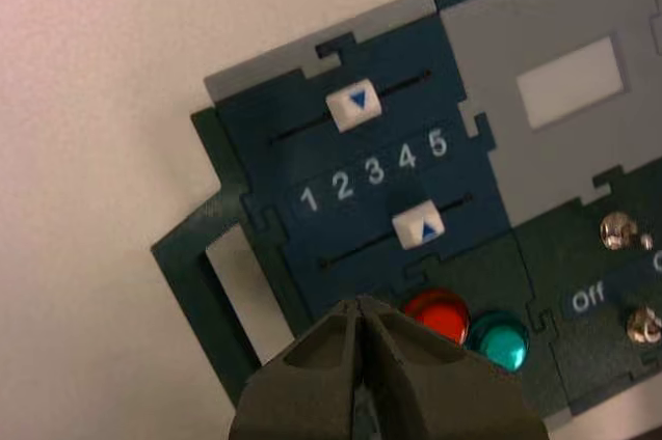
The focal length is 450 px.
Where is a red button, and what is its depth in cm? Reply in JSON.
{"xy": [439, 313], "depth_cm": 19.6}
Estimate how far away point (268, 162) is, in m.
0.18
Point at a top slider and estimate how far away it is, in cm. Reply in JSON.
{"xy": [354, 105], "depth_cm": 16.8}
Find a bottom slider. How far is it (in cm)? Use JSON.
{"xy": [417, 224], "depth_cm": 18.4}
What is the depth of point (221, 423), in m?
0.29
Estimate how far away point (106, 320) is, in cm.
26.4
